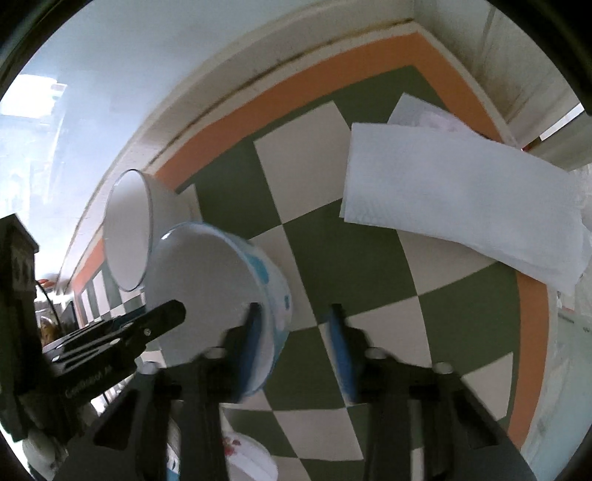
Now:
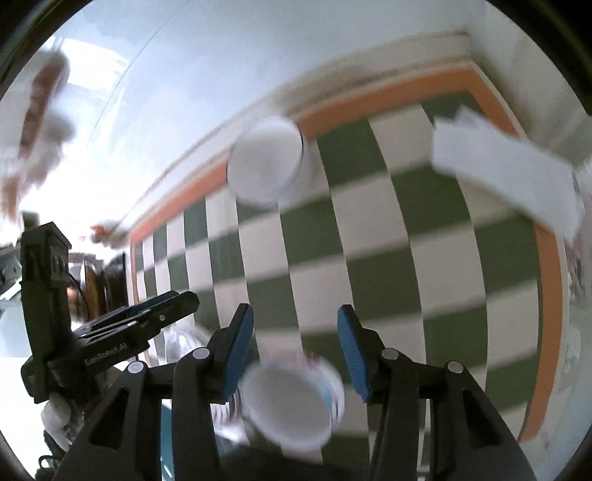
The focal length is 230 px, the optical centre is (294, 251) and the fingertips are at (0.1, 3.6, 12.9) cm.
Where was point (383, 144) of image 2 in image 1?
[272, 174]
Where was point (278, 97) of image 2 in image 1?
[146, 130]
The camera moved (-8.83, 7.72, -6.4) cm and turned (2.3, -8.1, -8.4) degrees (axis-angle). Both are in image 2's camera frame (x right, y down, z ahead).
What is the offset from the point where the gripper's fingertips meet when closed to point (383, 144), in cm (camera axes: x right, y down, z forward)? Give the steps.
In image 1: (272, 174)
Lens distortion: too large to triangulate
Estimated depth ≈ 23.9 cm
Right of the camera ≈ 10.6 cm
Down from the camera ≈ -12.8 cm
Offset = (right, down, depth) - fingertips = (10.6, -12.8, 23.9) - (0.1, 3.6, 12.9) = (10.5, -16.4, 11.0) cm
Between the fingers? no
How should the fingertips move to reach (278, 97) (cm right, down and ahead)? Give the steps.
In image 1: (146, 130)
Lens distortion: too large to triangulate
Estimated depth ≈ 25.3 cm
Right of the camera ≈ -2.1 cm
Down from the camera ≈ -20.2 cm
Offset = (right, down, depth) - fingertips = (-2.1, -20.2, 25.3) - (0.1, 3.6, 12.9) = (-2.2, -23.8, 12.4) cm
Between the fingers? no
